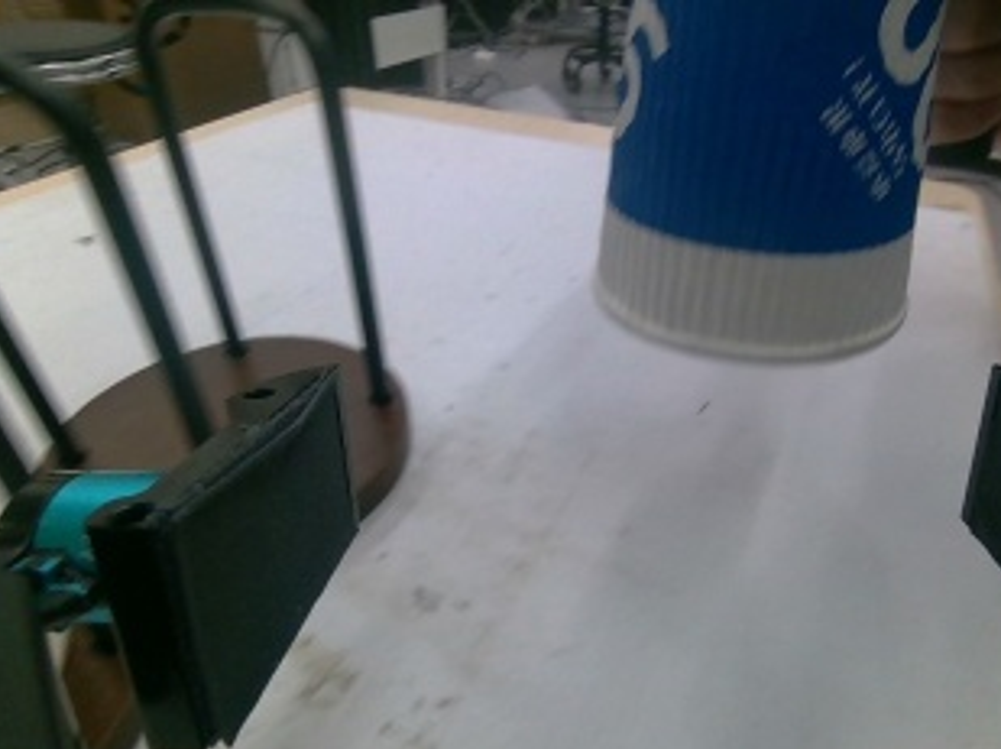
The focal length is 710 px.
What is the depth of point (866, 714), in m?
0.169
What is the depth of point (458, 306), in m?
0.315
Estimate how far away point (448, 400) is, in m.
0.260
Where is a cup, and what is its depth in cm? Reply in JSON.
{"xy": [762, 173], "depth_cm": 13.4}
